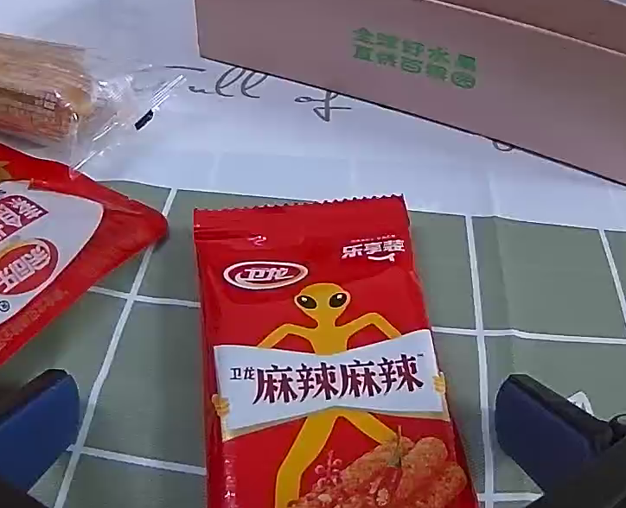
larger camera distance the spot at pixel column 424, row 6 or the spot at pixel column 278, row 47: the spot at pixel column 278, row 47
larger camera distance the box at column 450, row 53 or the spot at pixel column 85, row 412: the box at column 450, row 53
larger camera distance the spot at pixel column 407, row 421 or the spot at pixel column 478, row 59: the spot at pixel column 478, row 59
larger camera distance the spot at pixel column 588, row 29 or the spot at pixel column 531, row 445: the spot at pixel column 588, row 29
